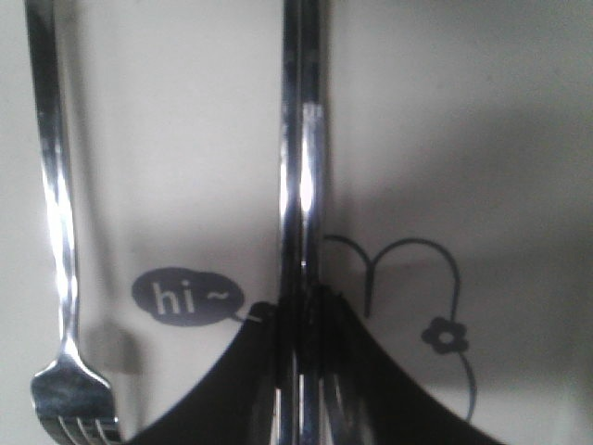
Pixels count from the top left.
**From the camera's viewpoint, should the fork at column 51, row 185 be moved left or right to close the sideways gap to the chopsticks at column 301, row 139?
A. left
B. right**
B.

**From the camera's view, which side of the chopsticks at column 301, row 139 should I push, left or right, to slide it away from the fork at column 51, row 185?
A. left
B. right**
A.

